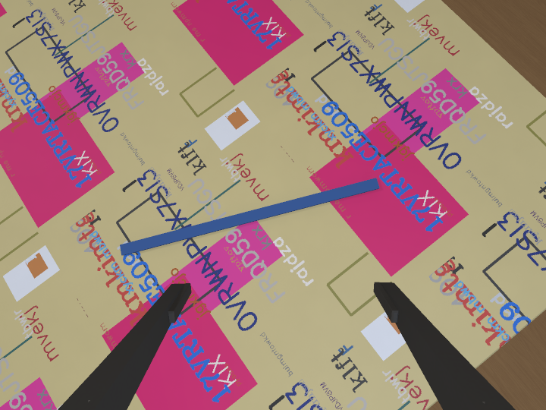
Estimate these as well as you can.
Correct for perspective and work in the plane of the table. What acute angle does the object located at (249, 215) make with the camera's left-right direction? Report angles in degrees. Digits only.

14

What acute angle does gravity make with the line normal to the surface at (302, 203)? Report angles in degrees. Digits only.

1

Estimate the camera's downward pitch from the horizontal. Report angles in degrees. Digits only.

79

